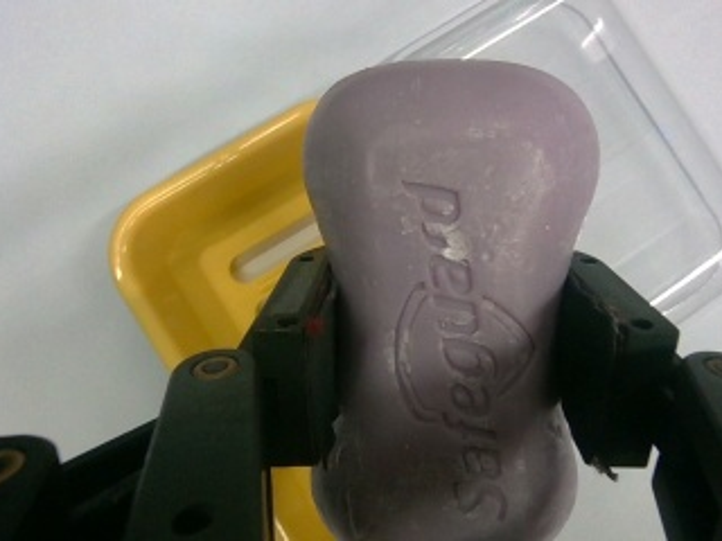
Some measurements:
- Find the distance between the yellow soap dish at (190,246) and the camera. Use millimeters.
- Roughly 166 mm.
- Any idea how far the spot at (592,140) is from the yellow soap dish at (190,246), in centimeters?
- Roughly 12.9 cm.
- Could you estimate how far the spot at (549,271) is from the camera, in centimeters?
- Roughly 8.0 cm.
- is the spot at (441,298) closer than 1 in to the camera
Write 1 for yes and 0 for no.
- 0
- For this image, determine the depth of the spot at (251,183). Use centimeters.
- Roughly 15.9 cm.
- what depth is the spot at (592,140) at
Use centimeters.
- Roughly 8.0 cm.
